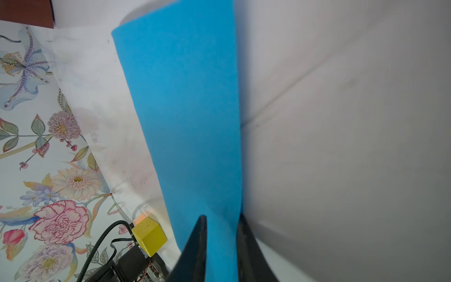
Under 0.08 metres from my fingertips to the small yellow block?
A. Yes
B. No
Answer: B
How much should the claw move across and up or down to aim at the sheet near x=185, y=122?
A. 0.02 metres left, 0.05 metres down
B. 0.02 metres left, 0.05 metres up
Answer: B
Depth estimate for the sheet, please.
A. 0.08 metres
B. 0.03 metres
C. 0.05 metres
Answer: A
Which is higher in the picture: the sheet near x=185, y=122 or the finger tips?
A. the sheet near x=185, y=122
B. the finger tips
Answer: A
